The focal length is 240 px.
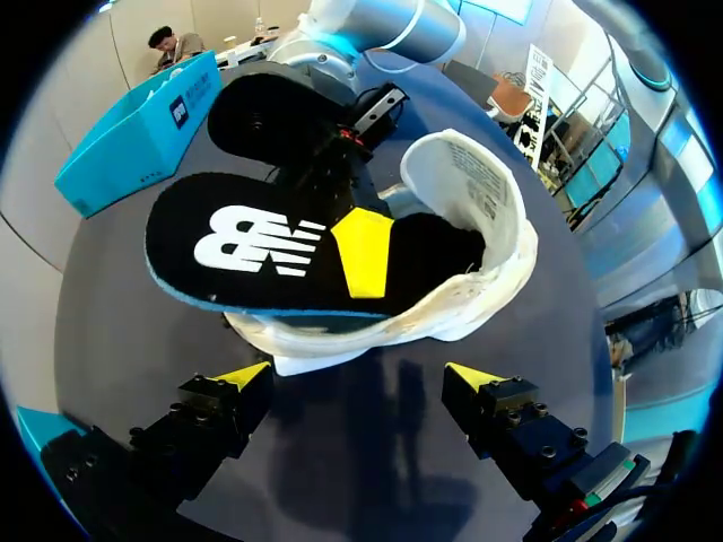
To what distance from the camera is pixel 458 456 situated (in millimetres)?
161

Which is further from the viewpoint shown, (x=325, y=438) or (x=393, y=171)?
(x=393, y=171)

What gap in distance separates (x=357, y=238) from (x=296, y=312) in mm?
42

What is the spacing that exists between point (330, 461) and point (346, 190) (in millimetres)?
204

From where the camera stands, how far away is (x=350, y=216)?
104mm

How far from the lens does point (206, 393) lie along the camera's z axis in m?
0.06

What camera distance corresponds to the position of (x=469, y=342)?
206 millimetres

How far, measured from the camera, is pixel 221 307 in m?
0.07

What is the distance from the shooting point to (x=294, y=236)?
0.313ft

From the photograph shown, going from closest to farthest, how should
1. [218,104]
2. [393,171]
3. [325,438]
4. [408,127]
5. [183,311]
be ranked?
[218,104]
[325,438]
[183,311]
[393,171]
[408,127]

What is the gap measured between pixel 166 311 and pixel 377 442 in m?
0.25

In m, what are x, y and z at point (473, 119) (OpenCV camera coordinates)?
(0.247, -0.340, 0.390)

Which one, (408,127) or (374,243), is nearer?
(374,243)

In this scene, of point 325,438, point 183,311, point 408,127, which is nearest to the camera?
point 325,438

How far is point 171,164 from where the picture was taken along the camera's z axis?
261 mm

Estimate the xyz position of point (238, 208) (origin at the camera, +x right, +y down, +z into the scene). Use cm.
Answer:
(-4.6, -2.6, 8.1)

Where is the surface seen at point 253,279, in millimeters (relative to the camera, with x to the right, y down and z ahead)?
(-36, 1, 76)

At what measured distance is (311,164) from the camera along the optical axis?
0.14 m

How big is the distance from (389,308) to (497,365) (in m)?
0.17

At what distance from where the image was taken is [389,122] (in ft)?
0.40

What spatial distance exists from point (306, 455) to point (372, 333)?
0.455 feet

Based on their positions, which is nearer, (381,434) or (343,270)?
(343,270)

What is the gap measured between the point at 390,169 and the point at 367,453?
0.32 meters
